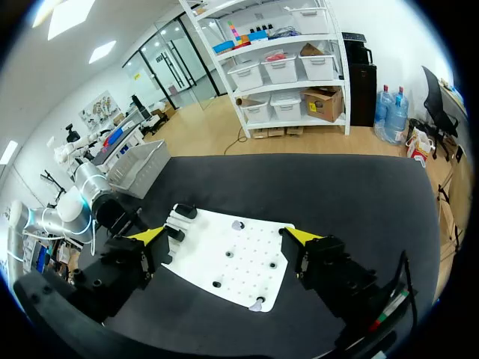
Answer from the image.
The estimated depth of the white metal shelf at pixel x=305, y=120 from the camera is 1401 mm.
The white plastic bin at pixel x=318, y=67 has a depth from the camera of 915 mm.
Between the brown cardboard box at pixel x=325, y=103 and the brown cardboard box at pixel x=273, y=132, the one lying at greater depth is the brown cardboard box at pixel x=273, y=132.
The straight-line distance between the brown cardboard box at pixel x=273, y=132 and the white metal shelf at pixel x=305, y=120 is 401 mm.
